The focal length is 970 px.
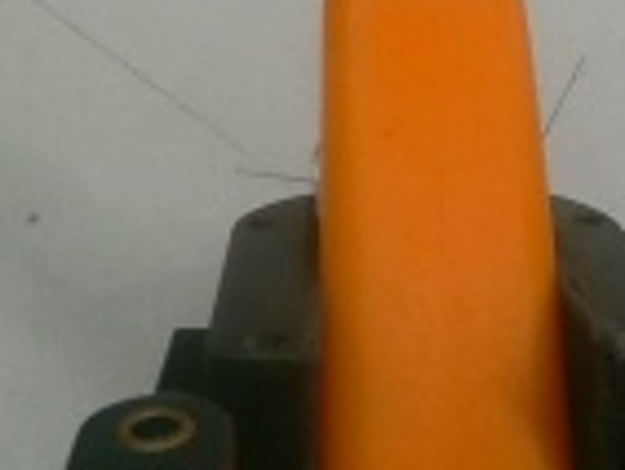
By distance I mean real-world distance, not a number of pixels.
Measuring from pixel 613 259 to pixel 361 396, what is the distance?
1.12 inches

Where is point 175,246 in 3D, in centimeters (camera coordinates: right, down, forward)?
(-3.2, 0.3, 22.4)

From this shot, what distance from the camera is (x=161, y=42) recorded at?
25.7cm

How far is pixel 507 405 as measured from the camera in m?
0.08

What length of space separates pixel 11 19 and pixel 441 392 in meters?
0.21

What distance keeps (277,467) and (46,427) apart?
0.438 ft

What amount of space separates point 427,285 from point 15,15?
0.20 metres

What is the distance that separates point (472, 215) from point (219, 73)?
16.9 centimetres

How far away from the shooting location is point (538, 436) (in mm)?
83

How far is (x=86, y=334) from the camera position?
212 mm

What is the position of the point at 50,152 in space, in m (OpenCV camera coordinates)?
(-0.064, -0.020, 0.237)

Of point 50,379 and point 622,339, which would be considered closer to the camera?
point 622,339

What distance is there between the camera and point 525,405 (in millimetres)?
84

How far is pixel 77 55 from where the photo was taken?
0.25m

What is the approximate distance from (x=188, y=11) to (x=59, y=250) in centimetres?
8.1

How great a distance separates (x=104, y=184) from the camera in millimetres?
233

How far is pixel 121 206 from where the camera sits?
23.0 cm

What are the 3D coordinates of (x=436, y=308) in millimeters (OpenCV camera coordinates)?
(11, 7, 88)

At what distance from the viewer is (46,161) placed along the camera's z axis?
0.24m
